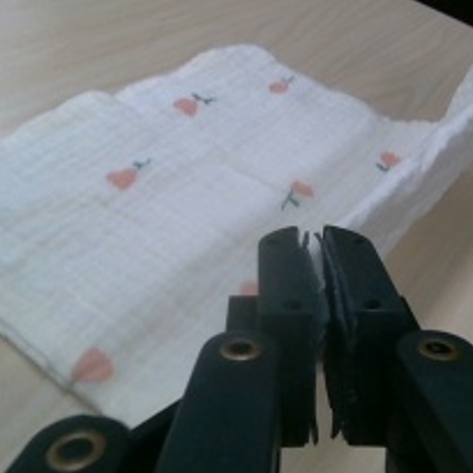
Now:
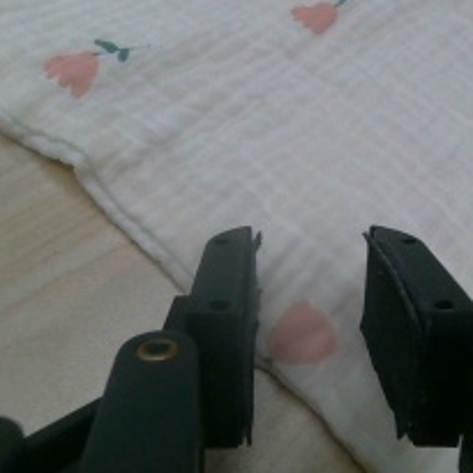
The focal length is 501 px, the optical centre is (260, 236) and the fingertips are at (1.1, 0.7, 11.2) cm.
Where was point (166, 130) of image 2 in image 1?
[15, 259]
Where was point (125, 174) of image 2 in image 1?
out of view
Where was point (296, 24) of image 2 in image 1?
[108, 184]
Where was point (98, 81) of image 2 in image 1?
out of view
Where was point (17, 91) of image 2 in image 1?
out of view
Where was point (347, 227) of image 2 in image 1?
[126, 305]
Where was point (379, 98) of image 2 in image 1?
[160, 225]
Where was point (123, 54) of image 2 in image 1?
out of view
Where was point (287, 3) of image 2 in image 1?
[104, 171]
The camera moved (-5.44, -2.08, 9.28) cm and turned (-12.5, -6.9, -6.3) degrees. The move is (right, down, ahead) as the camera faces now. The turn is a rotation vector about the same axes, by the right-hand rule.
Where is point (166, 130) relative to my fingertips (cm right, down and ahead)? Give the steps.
Same point in image 1: (15, 259)
Lens distortion: small
With the camera's turn undone = (15, 259) rotated by (12.5, 6.9, 6.3) degrees = (87, 127)
Shift in x = 87 - 166 = -79 px
Pixels from centre = 87 - 260 = -173 px
Depth = (focal length · move right - pixels from centre · move ahead) / shift = (501 · (-5.44) - (-173) · 9.28) / (-79) = (-2725.44 - (-1605.44)) / (-79) = -1120 / (-79) = 14.2 cm
Right of the camera = (x - centre x) · depth / focal length = (166 - 260) · 14.2 / 501 = -2.7 cm
Down from the camera = (y - centre y) · depth / focal length = (130 - 236) · 14.2 / 501 = -3.0 cm
Offset = (right, down, depth) - fingertips = (-2.7, -3.0, 14.2) - (1.1, 0.7, 11.2) = (-3.8, -3.7, 3.0) cm
Would closing now pinch that exact spot? no
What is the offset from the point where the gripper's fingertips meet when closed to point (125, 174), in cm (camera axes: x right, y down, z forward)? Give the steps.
Same point in image 1: out of view, so can't triangulate
Estimated depth ≈ 12.8 cm
Right of the camera = (x - centre x) · depth / focal length = (125 - 260) · 12.8 / 501 = -3.4 cm
Down from the camera = (y - centre y) · depth / focal length = (174 - 236) · 12.8 / 501 = -1.6 cm
Offset = (right, down, depth) - fingertips = (-3.4, -1.6, 12.8) - (1.1, 0.7, 11.2) = (-4.5, -2.3, 1.6) cm
Would closing now pinch that exact spot? no
